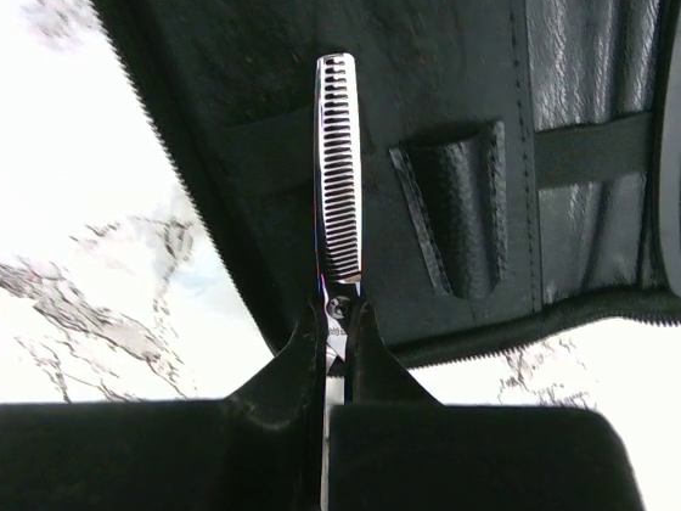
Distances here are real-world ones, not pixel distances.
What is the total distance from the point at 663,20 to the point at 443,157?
0.06m

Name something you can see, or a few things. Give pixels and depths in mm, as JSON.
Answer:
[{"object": "scissors", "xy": [336, 164], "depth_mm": 124}]

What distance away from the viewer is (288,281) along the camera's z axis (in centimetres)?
15.0

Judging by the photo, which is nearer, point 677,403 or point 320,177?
point 320,177

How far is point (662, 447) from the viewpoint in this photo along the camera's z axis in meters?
0.23

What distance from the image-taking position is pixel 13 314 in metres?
0.15

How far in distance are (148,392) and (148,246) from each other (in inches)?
2.43

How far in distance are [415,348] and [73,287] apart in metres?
0.11

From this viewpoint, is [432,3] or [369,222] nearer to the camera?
[432,3]

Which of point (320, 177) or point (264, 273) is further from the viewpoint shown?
point (264, 273)

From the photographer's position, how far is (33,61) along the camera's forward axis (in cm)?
11.4

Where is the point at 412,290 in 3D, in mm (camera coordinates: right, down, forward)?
(24, 11, 155)

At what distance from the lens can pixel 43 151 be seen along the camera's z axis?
0.12 meters

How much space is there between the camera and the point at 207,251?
0.14 meters

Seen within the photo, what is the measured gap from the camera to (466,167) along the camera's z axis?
0.406 ft

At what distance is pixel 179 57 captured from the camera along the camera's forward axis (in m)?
0.11

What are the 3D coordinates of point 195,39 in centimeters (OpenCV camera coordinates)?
(-3.3, -4.9, 10.8)

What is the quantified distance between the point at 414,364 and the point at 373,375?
0.276ft
